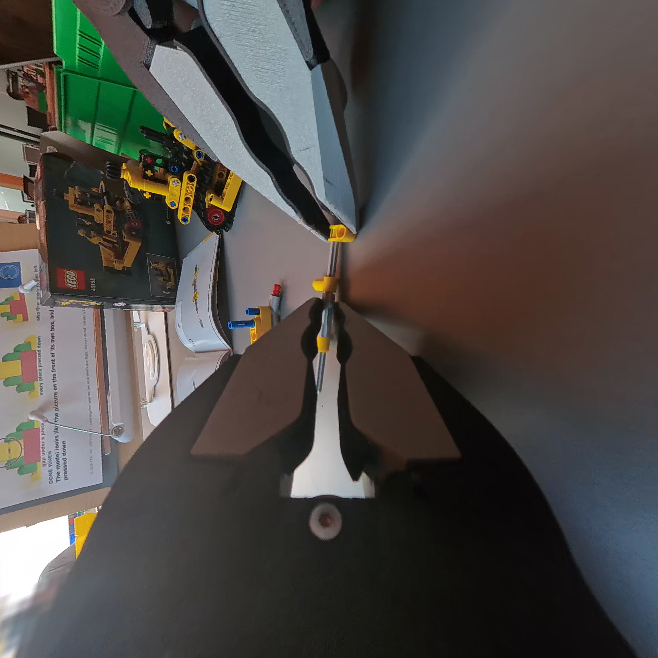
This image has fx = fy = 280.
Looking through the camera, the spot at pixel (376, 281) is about 13.6 cm away.
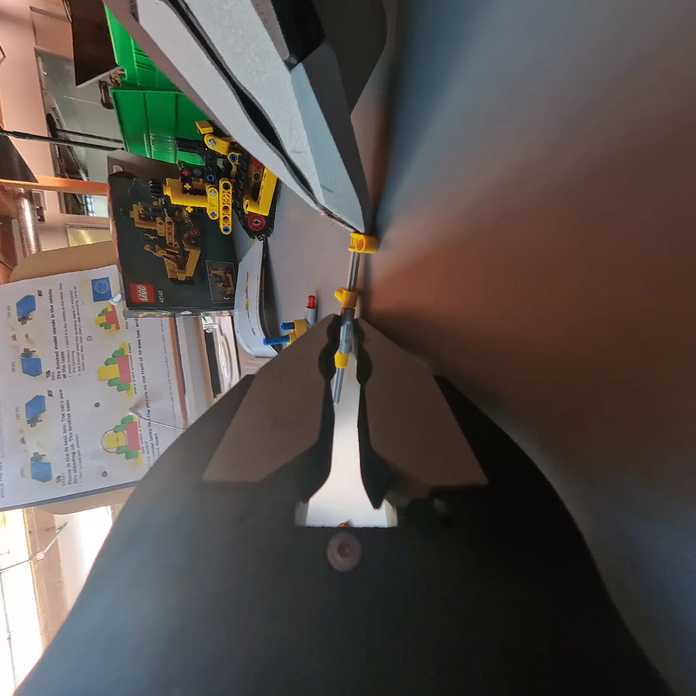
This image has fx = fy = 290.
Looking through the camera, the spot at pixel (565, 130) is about 6.9 cm away.
